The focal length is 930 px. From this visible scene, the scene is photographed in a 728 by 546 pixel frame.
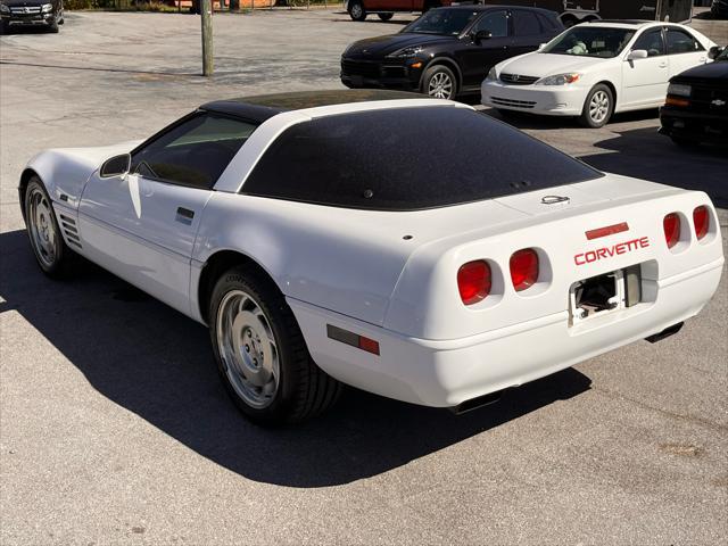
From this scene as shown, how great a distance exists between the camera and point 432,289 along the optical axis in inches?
130

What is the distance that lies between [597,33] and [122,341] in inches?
410

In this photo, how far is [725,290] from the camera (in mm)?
6137

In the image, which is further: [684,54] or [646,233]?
[684,54]

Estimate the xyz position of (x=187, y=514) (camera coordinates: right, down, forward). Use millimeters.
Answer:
(-663, 907, 3500)

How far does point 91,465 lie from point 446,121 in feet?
7.51

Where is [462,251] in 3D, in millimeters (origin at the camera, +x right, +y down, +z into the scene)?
(355, -76, 3363)

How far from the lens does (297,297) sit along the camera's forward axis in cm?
377

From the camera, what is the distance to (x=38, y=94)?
1592 centimetres

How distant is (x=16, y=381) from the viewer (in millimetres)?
4664

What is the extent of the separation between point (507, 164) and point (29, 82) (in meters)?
15.3

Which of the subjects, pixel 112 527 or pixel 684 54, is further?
pixel 684 54

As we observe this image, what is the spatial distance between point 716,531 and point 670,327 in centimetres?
109

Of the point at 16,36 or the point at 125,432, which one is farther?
the point at 16,36

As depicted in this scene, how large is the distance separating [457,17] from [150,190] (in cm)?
1164

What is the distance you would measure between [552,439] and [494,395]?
0.64m

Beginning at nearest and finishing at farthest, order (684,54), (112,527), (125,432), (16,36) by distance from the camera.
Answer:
(112,527) → (125,432) → (684,54) → (16,36)

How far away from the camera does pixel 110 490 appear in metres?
3.66

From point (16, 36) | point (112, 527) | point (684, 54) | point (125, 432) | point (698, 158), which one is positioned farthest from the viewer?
point (16, 36)

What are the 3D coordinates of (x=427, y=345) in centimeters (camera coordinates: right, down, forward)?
(23, 26, 334)

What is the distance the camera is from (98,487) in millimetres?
3689

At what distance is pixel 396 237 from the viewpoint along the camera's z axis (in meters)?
3.54

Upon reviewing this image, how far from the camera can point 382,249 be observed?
350cm
